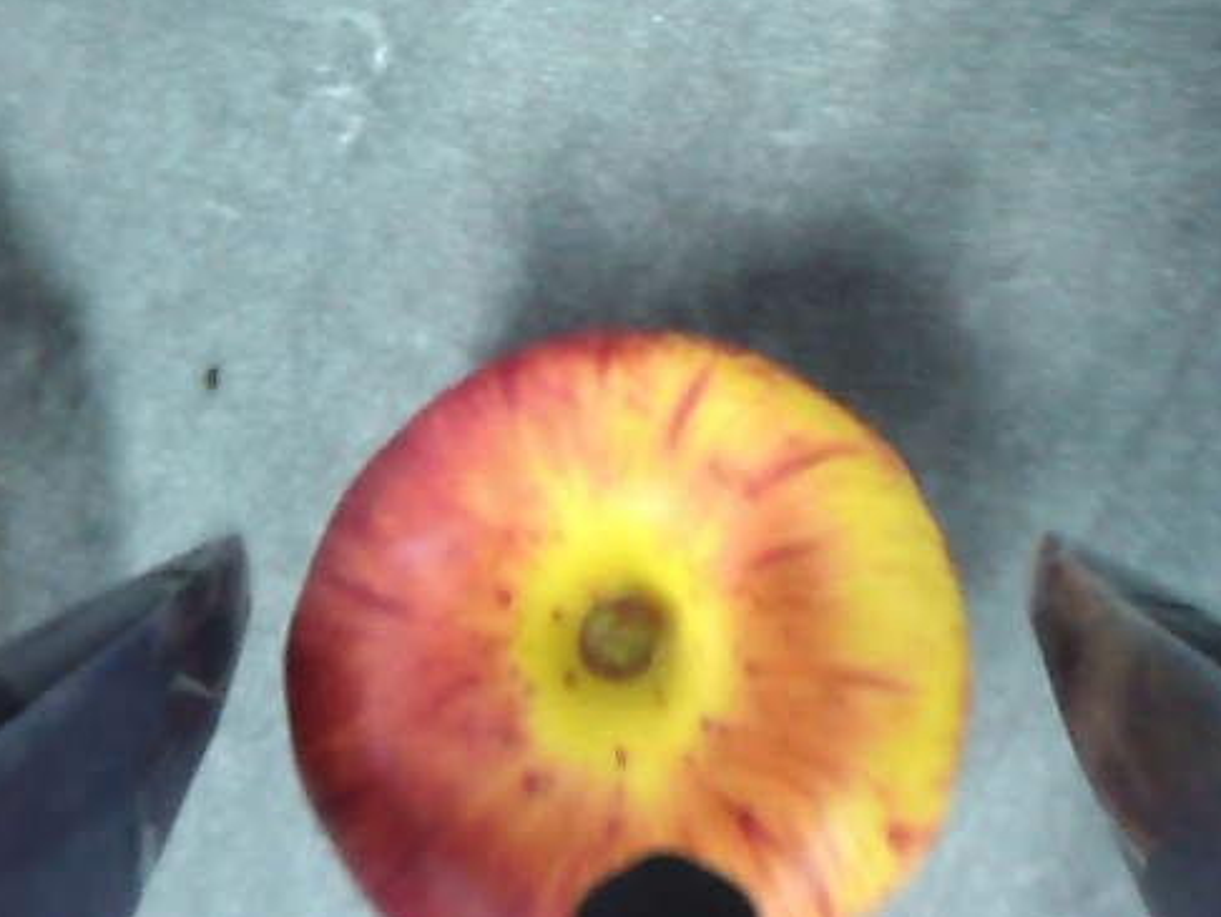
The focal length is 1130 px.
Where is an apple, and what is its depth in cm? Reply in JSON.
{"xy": [631, 611], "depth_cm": 10.5}
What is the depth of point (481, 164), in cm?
17.4
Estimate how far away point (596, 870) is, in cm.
9.9
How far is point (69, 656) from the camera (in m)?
0.098
